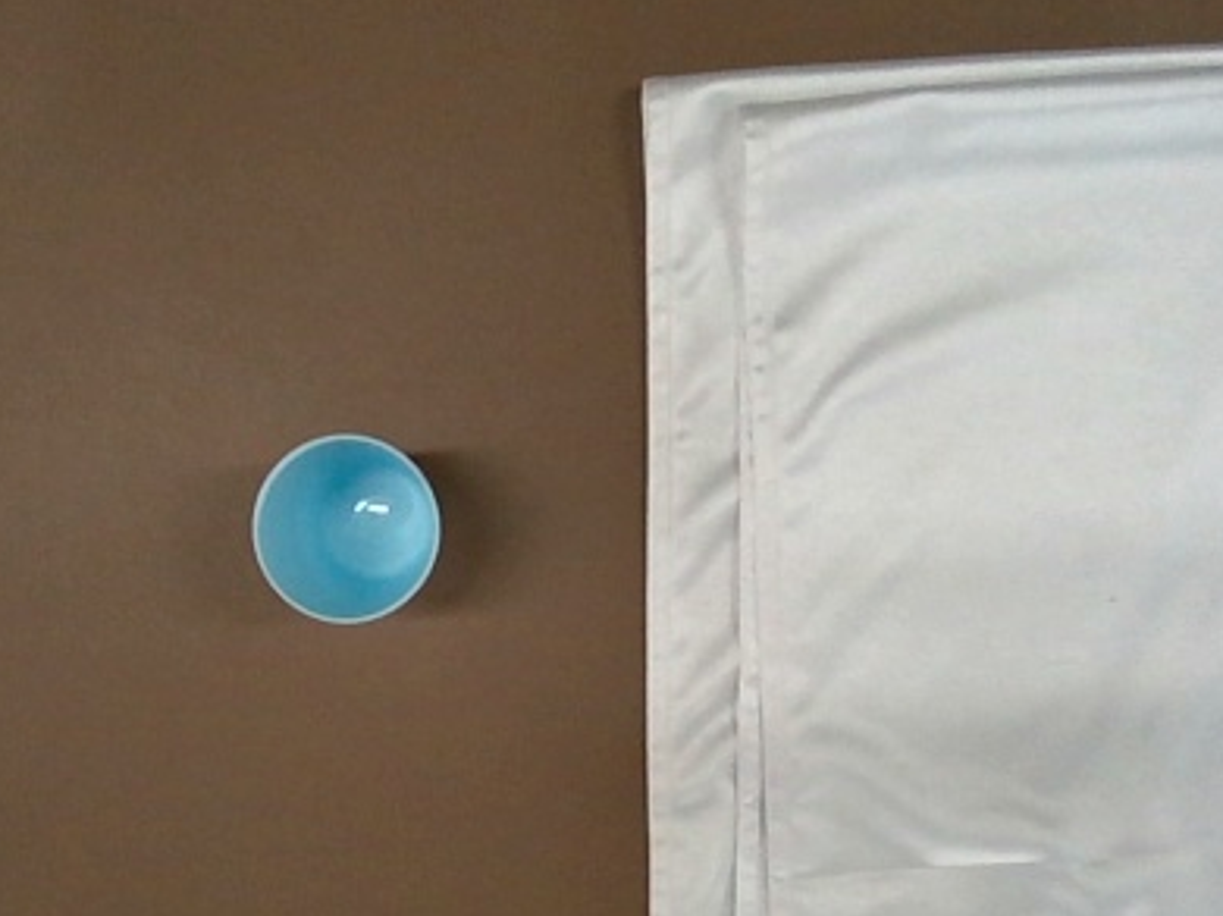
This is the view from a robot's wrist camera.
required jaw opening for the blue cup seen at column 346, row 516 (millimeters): 82
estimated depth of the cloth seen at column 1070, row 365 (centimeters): 54.6
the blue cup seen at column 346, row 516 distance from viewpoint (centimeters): 57.4
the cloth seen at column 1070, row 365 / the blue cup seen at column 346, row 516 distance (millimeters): 338
